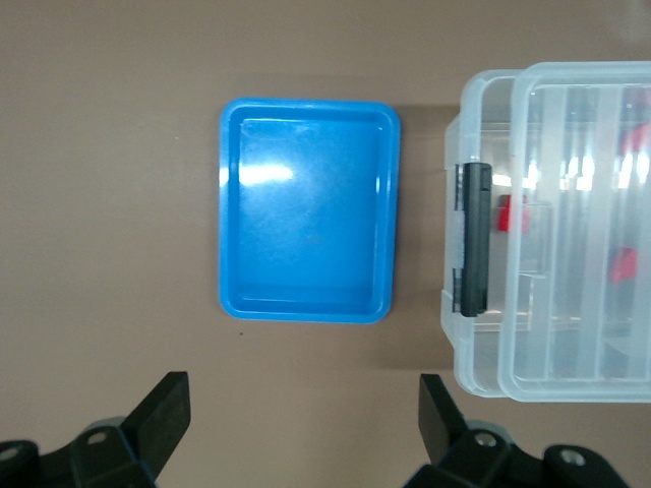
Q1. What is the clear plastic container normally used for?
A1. Storing things

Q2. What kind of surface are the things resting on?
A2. They are resting on a plain, smooth tan surface.

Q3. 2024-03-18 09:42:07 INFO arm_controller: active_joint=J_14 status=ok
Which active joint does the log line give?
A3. The log line gives the active joint as J_14.

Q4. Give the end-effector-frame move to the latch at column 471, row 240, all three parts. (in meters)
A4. right 0.173; up 0.046; forward 0.291

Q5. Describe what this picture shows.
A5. A shallow blue tray and a clear plastic container with a dark latch and some red things inside sit on a tan surface, with two black gripper fingers at the bottom edge.

